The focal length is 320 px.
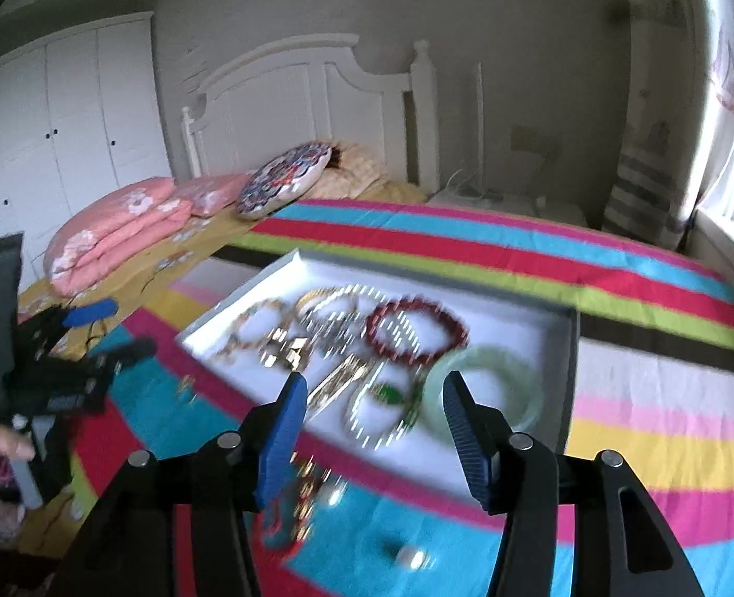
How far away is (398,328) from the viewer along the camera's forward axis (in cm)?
25.8

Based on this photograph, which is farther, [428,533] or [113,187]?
[113,187]

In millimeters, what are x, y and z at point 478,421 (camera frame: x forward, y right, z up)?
(84, 33, -36)

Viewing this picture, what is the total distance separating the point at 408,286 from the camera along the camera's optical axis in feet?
0.96

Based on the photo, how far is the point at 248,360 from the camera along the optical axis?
0.826ft

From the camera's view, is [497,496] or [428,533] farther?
[428,533]

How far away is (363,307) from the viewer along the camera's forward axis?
28.9 centimetres

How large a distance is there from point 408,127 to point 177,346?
1067mm

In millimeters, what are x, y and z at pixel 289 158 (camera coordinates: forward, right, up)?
(993, -266, 477)

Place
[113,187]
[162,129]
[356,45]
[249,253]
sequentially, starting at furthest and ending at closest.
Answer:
[162,129]
[113,187]
[356,45]
[249,253]

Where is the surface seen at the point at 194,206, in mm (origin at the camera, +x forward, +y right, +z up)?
(1221, -766, 408)

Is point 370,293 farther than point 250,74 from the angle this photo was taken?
No

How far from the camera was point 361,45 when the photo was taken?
916 millimetres

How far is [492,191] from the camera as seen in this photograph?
999mm

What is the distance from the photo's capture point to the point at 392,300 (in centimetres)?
27.0

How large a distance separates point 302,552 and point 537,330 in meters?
0.23

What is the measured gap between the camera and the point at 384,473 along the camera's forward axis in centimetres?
16.5

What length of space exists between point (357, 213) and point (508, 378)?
1.266 feet

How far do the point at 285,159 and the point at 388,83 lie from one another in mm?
464

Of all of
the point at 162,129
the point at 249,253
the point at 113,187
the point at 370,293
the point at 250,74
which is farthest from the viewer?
the point at 162,129

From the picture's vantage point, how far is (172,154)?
5.877 feet

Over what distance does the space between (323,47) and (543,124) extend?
86.8 centimetres

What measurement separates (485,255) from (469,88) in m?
0.84
